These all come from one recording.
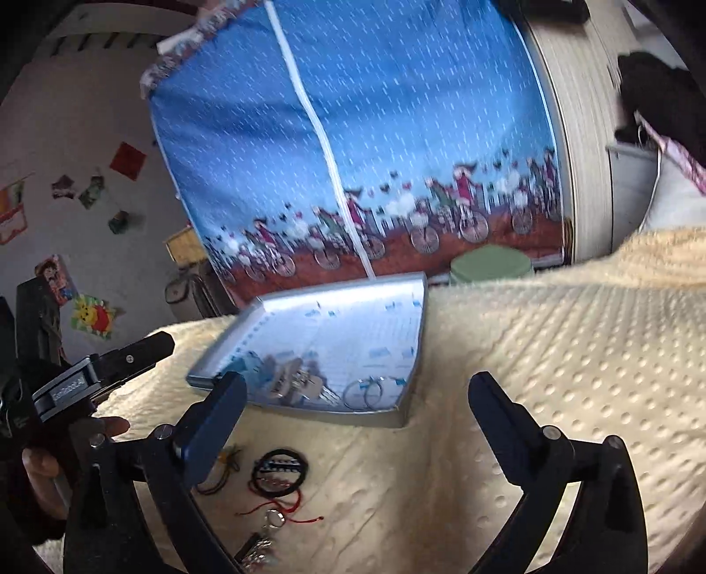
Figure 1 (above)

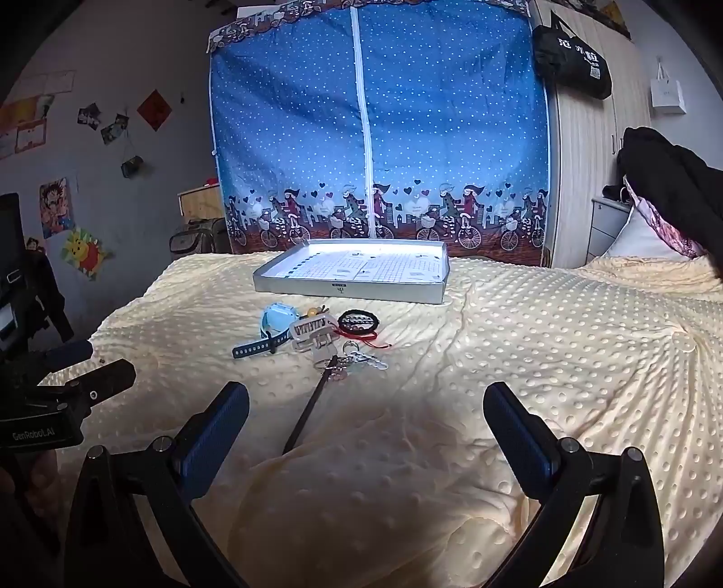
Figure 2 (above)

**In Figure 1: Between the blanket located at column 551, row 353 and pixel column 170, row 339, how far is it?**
13.2 inches.

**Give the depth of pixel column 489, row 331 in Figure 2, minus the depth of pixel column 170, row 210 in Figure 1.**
-67.3 inches.

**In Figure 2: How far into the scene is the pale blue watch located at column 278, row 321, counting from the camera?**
14.7 inches.

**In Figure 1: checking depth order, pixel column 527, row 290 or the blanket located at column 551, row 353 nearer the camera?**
The blanket located at column 551, row 353.

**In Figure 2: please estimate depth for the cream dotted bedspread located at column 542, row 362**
11.2 inches.

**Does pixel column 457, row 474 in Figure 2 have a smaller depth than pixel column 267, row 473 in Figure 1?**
Yes.

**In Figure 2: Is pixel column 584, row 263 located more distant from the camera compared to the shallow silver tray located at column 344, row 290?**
Yes.

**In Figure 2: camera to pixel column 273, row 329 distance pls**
14.8 inches.

